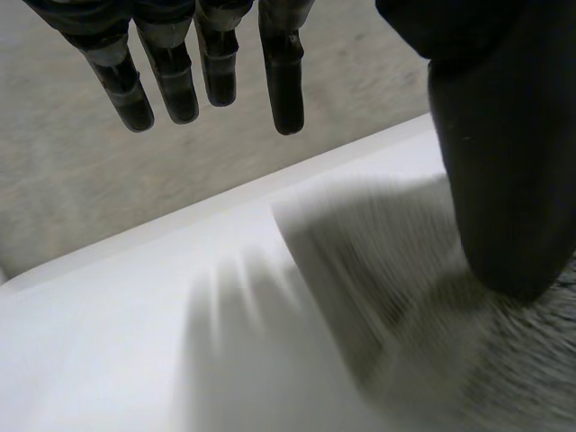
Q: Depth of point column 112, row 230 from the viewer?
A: Depth: 23.5 inches.
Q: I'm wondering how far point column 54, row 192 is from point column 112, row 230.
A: The distance is about 4.2 inches.
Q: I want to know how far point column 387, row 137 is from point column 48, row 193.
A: My estimate is 22.2 inches.
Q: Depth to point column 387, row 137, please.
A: Approximately 23.6 inches.
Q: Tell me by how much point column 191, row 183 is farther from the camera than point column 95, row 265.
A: Just about 5.5 inches.
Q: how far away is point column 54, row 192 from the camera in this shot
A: That's 22.2 inches.
